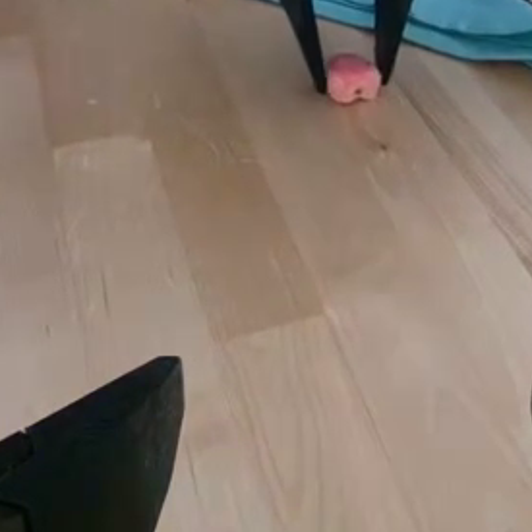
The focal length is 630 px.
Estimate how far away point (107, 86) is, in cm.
33.5
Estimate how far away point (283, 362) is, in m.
0.242
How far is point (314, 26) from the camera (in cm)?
31.9
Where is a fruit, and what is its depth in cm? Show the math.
Location: (351, 82)
Edges: (327, 78), (380, 78)
Span in pixels = 380 − 327 = 53 px
Real span ≈ 2.8 cm
Depth = focal length × real span / span in pixels = 630 × 2.8 / 53 = 33.3 cm
